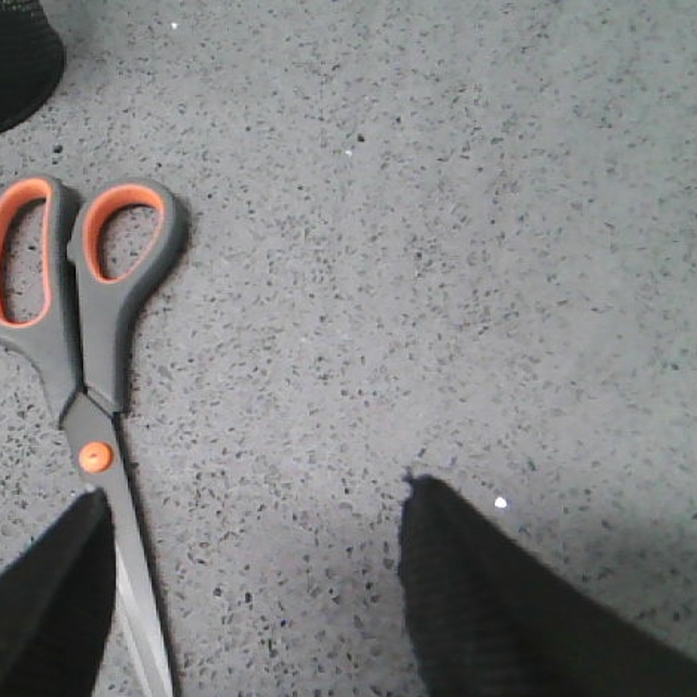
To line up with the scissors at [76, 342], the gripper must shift left.
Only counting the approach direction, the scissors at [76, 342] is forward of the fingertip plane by 0.140 meters.
